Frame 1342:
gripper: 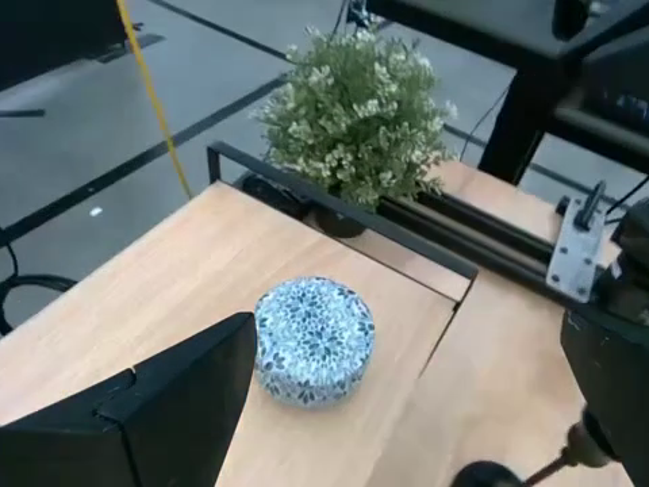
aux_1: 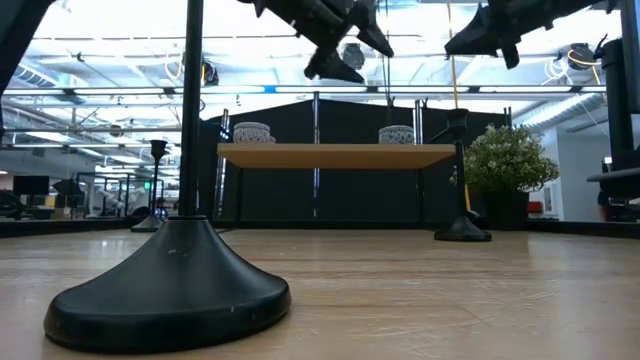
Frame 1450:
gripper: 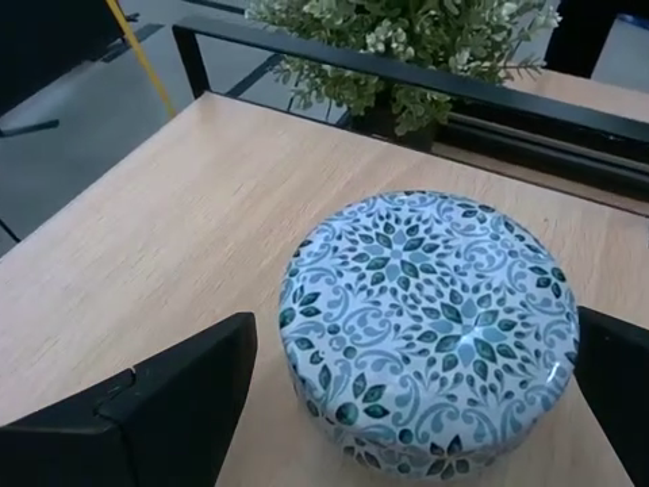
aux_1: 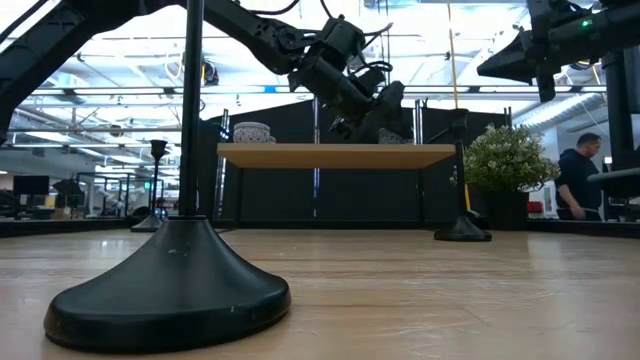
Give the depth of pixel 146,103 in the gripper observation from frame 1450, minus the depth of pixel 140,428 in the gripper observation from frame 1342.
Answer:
206.0 cm
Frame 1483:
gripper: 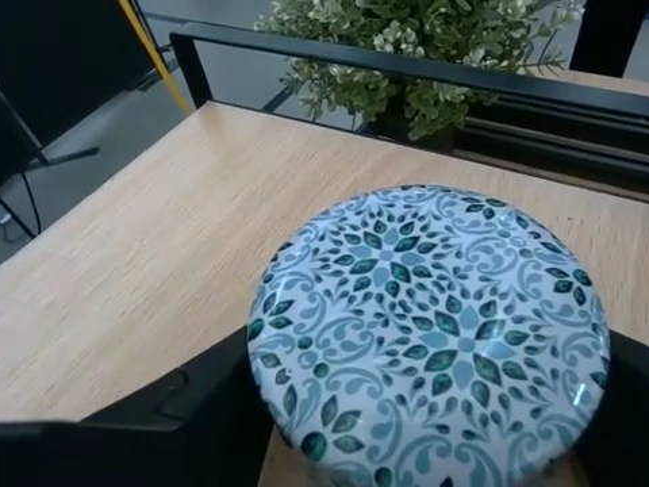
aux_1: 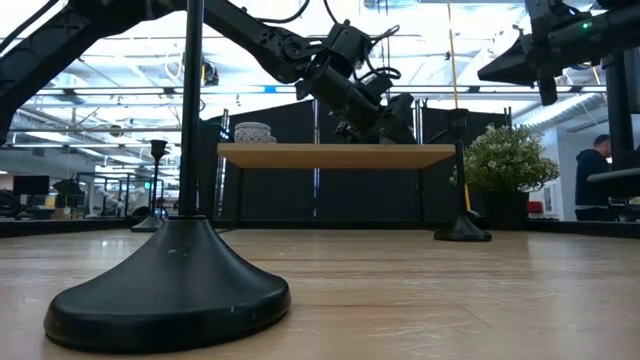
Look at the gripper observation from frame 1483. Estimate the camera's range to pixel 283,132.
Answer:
around 18.1 cm
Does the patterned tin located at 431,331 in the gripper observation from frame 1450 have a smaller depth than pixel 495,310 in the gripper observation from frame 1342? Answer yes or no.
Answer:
yes
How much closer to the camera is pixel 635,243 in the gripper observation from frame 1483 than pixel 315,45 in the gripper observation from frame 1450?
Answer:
4.4 cm
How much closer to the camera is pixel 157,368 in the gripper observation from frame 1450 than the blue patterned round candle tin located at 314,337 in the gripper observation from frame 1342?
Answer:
13.1 cm
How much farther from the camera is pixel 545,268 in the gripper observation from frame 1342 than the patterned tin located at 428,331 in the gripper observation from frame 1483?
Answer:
42.7 cm
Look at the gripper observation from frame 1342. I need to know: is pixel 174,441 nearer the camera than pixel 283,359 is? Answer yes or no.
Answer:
yes
